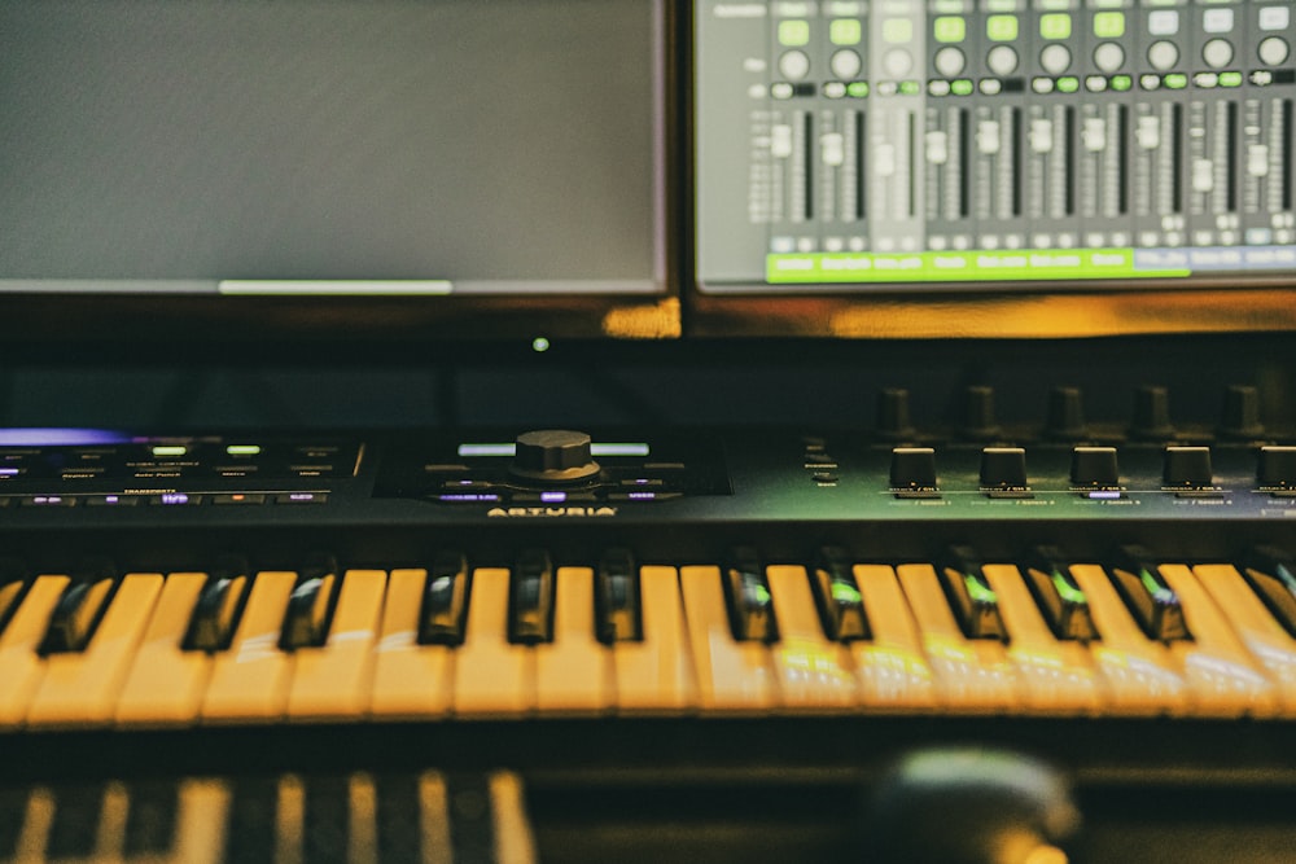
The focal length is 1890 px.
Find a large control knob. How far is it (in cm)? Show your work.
Position in the image: (554, 456)
Endpoints: (513, 455), (598, 463)
Apparent span = sqrt((598 - 513)^2 + (463 - 455)^2) = 85 px
Physical span ≈ 2.7 cm
Depth = focal length * physical span / apparent span = 1890 * 2.7 / 85 = 60.0 cm
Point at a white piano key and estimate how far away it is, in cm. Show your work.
Position in the image: (97, 662)
Endpoints: (51, 726), (160, 574)
Apparent span = sqrt((160 - 51)^2 + (726 - 574)^2) = 187 px
Physical span ≈ 5.2 cm
Depth = focal length * physical span / apparent span = 1890 * 5.2 / 187 = 52.6 cm
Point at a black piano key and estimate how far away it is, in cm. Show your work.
Position in the image: (617, 599)
Endpoints: (616, 549), (618, 641)
Apparent span = sqrt((618 - 616)^2 + (641 - 549)^2) = 92 px
Physical span ≈ 2.7 cm
Depth = focal length * physical span / apparent span = 1890 * 2.7 / 92 = 55.5 cm
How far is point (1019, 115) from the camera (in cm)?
64.3
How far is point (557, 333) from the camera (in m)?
0.652
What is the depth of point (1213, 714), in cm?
51.2
